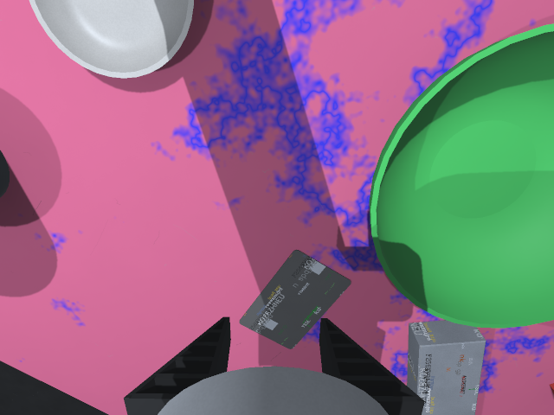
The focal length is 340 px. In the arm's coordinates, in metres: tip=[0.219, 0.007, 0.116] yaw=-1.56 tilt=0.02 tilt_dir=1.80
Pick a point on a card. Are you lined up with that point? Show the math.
Card: at (294, 299)
Spot straight below the gripper: (279, 227)
Gap right in the image ~ 0.013 m
Gap up in the image ~ -0.064 m
Image right, in the arm's axes = (cos(yaw), sin(yaw)) = (cos(-1.56), sin(-1.56)) = (0.011, -1.000)
Image up, in the arm's axes = (-sin(yaw), cos(yaw)) = (1.000, 0.011)
Move = gap right * image right + gap up * image up = 0.013 * (0.011, -1.000) + (-0.064) * (1.000, 0.011) = (-0.064, -0.014) m
Target = tip + move = (0.219, 0.007) + (-0.064, -0.014) = (0.155, -0.007) m
Distance to move = sqrt((-0.064)**2 + (-0.014)**2) = 0.066 m
Lined up (within 0.02 m)? 0.066 >= 0.02, so no
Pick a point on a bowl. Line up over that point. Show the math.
Bowl: at (474, 189)
Spot straight below the gripper: (279, 227)
Gap right in the image ~ 0.131 m
Gap up in the image ~ 0.034 m
Image right, in the arm's axes = (cos(yaw), sin(yaw)) = (cos(-1.56), sin(-1.56)) = (0.011, -1.000)
Image up, in the arm's axes = (-sin(yaw), cos(yaw)) = (1.000, 0.011)
Move = gap right * image right + gap up * image up = 0.131 * (0.011, -1.000) + 0.034 * (1.000, 0.011) = (0.035, -0.131) m
Target = tip + move = (0.219, 0.007) + (0.035, -0.131) = (0.254, -0.124) m
Distance to move = sqrt(0.035**2 + (-0.131)**2) = 0.136 m
Lined up before the move (within 0.02 m)? 0.136 >= 0.02, so no
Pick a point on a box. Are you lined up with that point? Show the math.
Box: at (445, 366)
Spot straight below the gripper: (279, 227)
Gap right in the image ~ 0.131 m
Gap up in the image ~ -0.104 m
Image right, in the arm's axes = (cos(yaw), sin(yaw)) = (cos(-1.56), sin(-1.56)) = (0.011, -1.000)
Image up, in the arm's axes = (-sin(yaw), cos(yaw)) = (1.000, 0.011)
Move = gap right * image right + gap up * image up = 0.131 * (0.011, -1.000) + (-0.104) * (1.000, 0.011) = (-0.103, -0.132) m
Target = tip + move = (0.219, 0.007) + (-0.103, -0.132) = (0.116, -0.125) m
Distance to move = sqrt((-0.103)**2 + (-0.132)**2) = 0.167 m
Lined up (within 0.02 m)? 0.167 >= 0.02, so no
